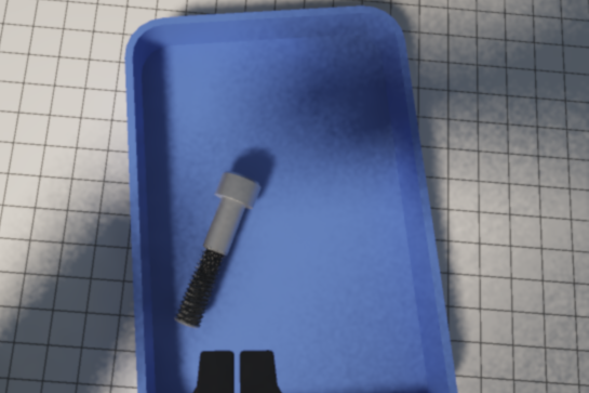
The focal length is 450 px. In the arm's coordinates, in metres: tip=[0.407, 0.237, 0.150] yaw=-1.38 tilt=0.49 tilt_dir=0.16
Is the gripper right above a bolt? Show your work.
Bolt: at (217, 244)
Where the gripper would land: (233, 316)
Offset right in the image ≈ -0.006 m
Offset up in the image ≈ 0.027 m
Image right, in the arm's axes = (cos(yaw), sin(yaw)) = (cos(-1.38), sin(-1.38)) = (0.190, -0.982)
Image up, in the arm's axes = (-sin(yaw), cos(yaw)) = (0.982, 0.190)
Move = offset right × image right + offset up × image up = -0.006 × (0.190, -0.982) + 0.027 × (0.982, 0.190) = (0.025, 0.011) m
Goal = tip + move = (0.407, 0.237) + (0.025, 0.011) = (0.432, 0.248) m
Length of the move = √(0.025² + 0.011²) = 0.027 m
Lined up (within 0.02 m)? 0.027 ≥ 0.02, so no
